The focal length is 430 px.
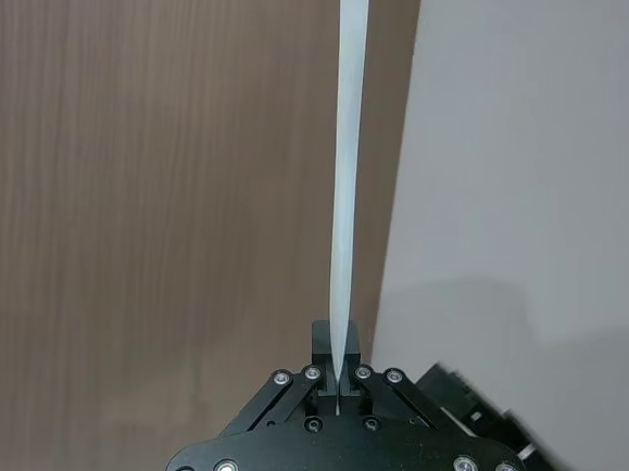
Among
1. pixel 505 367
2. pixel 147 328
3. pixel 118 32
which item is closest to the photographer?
pixel 118 32

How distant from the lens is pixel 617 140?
462 millimetres

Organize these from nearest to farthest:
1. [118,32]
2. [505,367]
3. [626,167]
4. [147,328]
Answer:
[118,32] < [147,328] < [626,167] < [505,367]

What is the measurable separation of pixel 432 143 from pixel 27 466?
0.592 metres

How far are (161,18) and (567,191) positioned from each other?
46.8 cm

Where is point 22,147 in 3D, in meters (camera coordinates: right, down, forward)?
(-0.187, -0.057, 0.273)

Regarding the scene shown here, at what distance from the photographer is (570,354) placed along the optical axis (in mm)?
515

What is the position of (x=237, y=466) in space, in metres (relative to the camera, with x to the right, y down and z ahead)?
(-0.019, 0.056, 0.102)

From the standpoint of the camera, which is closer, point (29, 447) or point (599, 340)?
point (29, 447)

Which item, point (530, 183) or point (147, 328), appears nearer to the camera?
point (147, 328)

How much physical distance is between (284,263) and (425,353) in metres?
0.293

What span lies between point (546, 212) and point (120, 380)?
503 millimetres

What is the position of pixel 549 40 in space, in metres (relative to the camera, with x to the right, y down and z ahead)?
(0.278, -0.231, 0.502)

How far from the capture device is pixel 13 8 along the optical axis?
10.08 inches

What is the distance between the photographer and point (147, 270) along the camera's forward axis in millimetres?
372

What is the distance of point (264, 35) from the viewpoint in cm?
43.1

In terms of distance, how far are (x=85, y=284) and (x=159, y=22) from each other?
213 mm

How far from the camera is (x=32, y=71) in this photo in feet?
0.885

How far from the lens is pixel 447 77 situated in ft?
1.985

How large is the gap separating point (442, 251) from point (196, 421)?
408 mm

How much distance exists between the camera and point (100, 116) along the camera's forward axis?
31.3cm

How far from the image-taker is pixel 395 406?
13.7 centimetres
